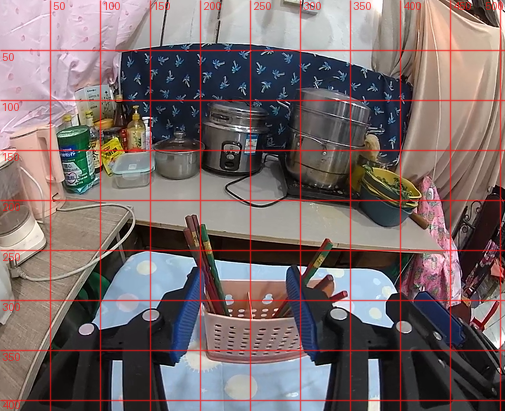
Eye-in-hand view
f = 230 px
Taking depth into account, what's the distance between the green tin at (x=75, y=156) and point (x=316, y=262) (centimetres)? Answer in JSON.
{"value_cm": 71.4}
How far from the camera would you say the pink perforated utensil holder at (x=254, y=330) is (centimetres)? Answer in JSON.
{"value_cm": 25.7}
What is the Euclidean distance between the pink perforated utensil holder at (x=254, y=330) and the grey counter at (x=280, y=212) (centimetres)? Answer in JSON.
{"value_cm": 45.1}
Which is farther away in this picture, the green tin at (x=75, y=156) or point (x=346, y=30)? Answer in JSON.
{"value": "point (x=346, y=30)"}
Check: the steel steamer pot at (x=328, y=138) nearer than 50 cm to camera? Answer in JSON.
{"value": false}
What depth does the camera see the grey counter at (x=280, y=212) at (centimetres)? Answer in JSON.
{"value_cm": 67.9}
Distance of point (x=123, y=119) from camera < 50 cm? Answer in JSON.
{"value": false}
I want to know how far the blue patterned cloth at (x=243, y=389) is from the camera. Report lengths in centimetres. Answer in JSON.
{"value_cm": 26.6}
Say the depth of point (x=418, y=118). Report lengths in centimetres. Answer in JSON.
{"value_cm": 80.3}
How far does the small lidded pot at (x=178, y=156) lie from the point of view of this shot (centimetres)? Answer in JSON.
{"value_cm": 72.3}
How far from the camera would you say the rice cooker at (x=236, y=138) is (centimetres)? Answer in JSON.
{"value_cm": 75.2}
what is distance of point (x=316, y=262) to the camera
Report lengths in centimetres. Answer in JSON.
{"value_cm": 29.2}
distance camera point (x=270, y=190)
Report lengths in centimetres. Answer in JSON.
{"value_cm": 79.0}
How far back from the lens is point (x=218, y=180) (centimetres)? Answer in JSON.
{"value_cm": 80.6}
